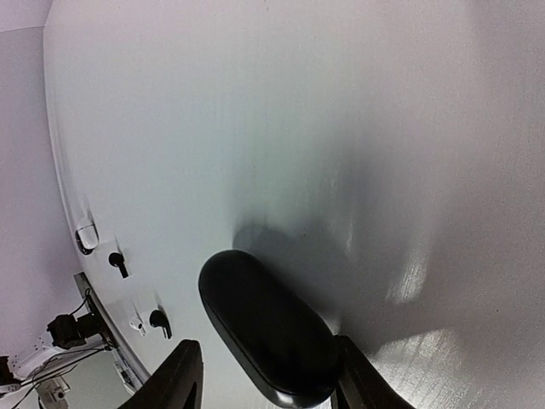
[request] quick q: pixel (364,89) under 5 centimetres from the cam? Return a boolean.
[reply] False
[request] distance from camera to pixel (313,217) (centimeters)? Number only.
[reply] 8.9
[request] Can you tell how far pixel (440,371) is from the camera (centimeters)? Number only.
[reply] 6.8
[request] is pixel (254,95) further away than 5 centimetres from cam
Return a boolean.
[reply] True
